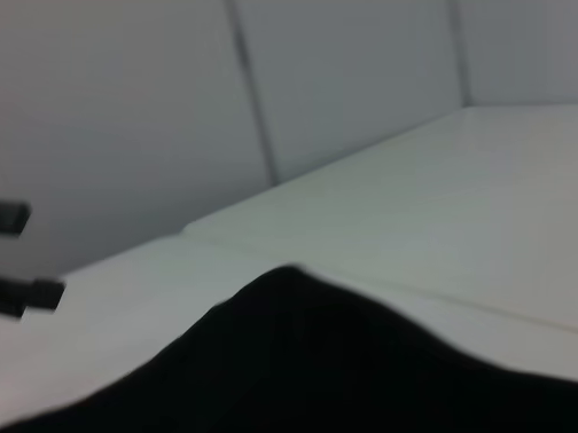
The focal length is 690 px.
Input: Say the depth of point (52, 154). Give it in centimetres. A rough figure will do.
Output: I'd estimate 81 centimetres.
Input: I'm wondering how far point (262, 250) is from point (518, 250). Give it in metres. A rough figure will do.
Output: Best guess: 0.26 metres.
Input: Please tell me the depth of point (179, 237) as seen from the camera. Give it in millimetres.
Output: The camera is 820 millimetres from point (179, 237).
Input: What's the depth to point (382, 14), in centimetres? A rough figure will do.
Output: 106 centimetres or so.
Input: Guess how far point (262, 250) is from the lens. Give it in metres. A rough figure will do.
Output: Around 0.72 metres.
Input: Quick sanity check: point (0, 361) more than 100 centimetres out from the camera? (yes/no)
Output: No.
